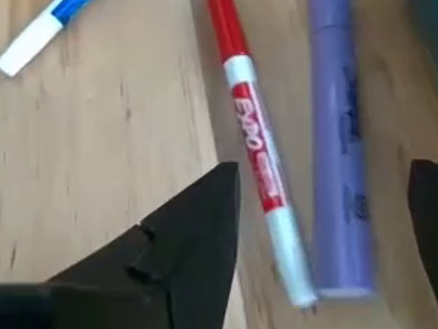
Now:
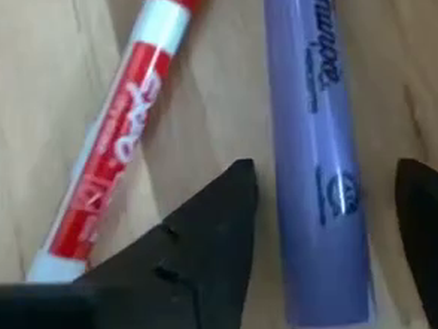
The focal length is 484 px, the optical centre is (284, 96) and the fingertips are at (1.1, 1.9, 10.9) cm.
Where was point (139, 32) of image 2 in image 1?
[229, 81]
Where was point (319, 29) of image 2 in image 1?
[350, 105]
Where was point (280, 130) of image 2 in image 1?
[319, 163]
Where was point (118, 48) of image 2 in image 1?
[209, 110]
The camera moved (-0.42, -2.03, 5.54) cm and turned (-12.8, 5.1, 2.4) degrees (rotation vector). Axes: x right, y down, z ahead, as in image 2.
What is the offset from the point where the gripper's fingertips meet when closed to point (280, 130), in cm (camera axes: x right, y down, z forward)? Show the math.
In image 1: (319, 163)
Lens distortion: small
Without the rotation = (319, 163) rotated by (12.8, -5.1, -2.4) degrees = (276, 54)
Parallax in y = 54 - 130 = -76 px
Pixels from centre = 54 - 96 = -42 px
Depth = (focal length * move down - pixels from centre * move ahead) / parallax = (484 * (-2.03) - (-42) * 5.54) / (-76) = (-982.52 - (-232.68)) / (-76) = -749.84 / (-76) = 9.9 cm
Right of the camera = (x - centre x) * depth / focal length = (280 - 284) * 9.9 / 484 = -0.1 cm
Down from the camera = (y - centre y) * depth / focal length = (130 - 96) * 9.9 / 484 = 0.7 cm
From the fingertips = (right, down, depth) - fingertips = (-0.1, 0.7, 9.9) - (1.1, 1.9, 10.9) = (-1.2, -1.2, -1.0) cm
Between the fingers? maybe
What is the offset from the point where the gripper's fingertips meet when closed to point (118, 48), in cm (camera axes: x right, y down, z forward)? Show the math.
In image 1: (209, 110)
Lens distortion: small
Without the rotation = (209, 110) rotated by (12.8, -5.1, -2.4) degrees = (161, 4)
Parallax in y = 4 - 48 = -44 px
Pixels from centre = 4 - 96 = -92 px
Depth = (focal length * move down - pixels from centre * move ahead) / parallax = (484 * (-2.03) - (-92) * 5.54) / (-44) = (-982.52 - (-509.68)) / (-44) = -472.84 / (-44) = 10.7 cm
Right of the camera = (x - centre x) * depth / focal length = (118 - 284) * 10.7 / 484 = -3.7 cm
Down from the camera = (y - centre y) * depth / focal length = (48 - 96) * 10.7 / 484 = -1.1 cm
From the fingertips = (right, down, depth) - fingertips = (-3.7, -1.1, 10.7) - (1.1, 1.9, 10.9) = (-4.8, -3.0, -0.2) cm
Between the fingers? no
